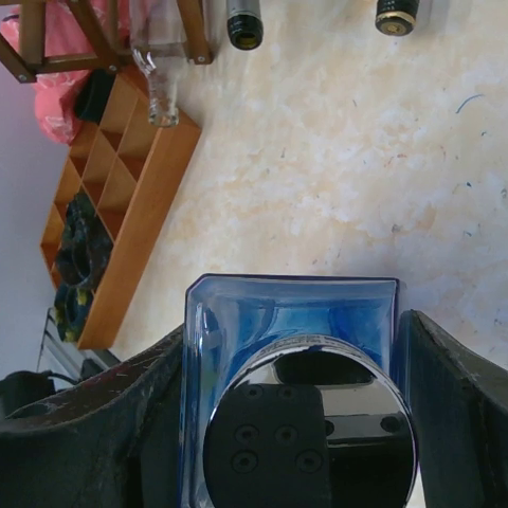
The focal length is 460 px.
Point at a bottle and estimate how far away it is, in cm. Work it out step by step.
Location: (156, 32)
Edge pixels: (136, 63), (187, 62)
Size in pixels = √((187 − 136)² + (63 − 62)²) = 51 px
True size ≈ 5.3 cm
Depth = focal length × true size ÷ size in pixels = 460 × 5.3 ÷ 51 = 47.8 cm
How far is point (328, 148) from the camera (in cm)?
40.5
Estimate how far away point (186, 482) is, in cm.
10.6
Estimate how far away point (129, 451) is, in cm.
7.8
